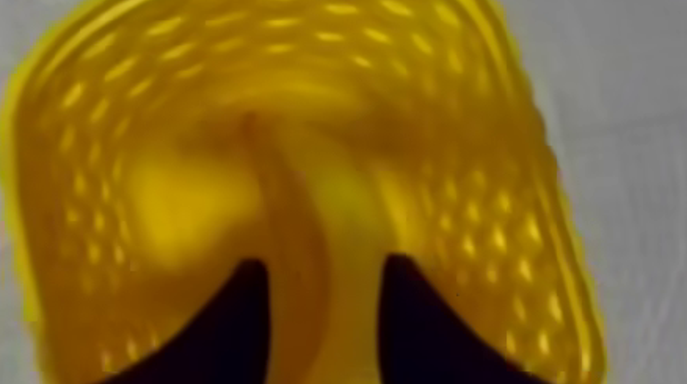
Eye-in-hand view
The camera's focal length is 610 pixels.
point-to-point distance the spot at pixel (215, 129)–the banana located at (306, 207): 5.7 cm
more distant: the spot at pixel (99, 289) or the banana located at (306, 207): the banana located at (306, 207)
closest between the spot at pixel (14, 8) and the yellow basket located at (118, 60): the yellow basket located at (118, 60)
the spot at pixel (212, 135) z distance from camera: 28.2 cm
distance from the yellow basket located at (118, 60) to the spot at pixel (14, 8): 13.4 cm
